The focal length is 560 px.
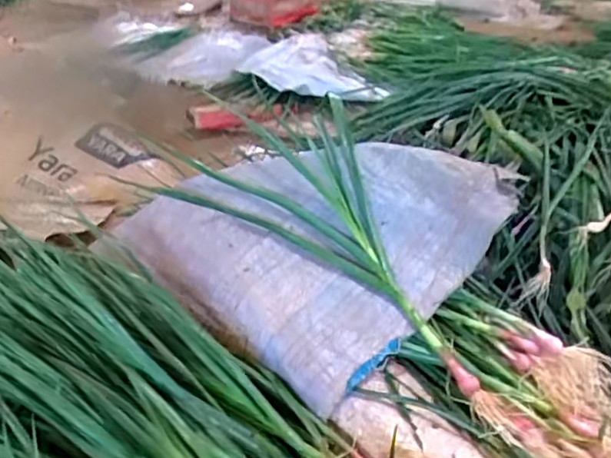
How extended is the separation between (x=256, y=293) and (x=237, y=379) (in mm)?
107

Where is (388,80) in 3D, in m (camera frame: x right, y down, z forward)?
(0.222, -0.399, 1.506)

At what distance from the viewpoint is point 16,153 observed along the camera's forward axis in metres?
1.049

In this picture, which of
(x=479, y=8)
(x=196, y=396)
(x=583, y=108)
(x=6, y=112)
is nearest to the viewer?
(x=196, y=396)

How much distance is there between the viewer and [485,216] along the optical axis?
0.584 m

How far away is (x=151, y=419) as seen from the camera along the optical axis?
44.1cm

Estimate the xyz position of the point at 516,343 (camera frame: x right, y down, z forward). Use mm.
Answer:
(217, 118, 580)

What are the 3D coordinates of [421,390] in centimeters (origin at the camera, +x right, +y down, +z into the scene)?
(10.9, 15.2, 52.8)

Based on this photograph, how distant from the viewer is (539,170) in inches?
27.78

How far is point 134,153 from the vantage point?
1053mm

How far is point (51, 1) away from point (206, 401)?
6.685ft

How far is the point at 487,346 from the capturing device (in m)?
0.577

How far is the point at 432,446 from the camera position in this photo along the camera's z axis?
1.568 ft

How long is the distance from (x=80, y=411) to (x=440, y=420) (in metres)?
0.308

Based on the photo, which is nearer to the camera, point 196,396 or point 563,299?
point 196,396

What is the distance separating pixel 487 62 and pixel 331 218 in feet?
1.404

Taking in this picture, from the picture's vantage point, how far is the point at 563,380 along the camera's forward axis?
561 millimetres

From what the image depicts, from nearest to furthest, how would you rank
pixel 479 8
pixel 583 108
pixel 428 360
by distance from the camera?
1. pixel 428 360
2. pixel 583 108
3. pixel 479 8

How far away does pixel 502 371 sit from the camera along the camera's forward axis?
0.557m

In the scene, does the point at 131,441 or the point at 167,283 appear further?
the point at 167,283

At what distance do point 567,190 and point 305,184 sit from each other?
12.94 inches

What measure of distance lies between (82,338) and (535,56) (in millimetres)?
754

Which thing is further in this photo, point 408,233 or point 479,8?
point 479,8
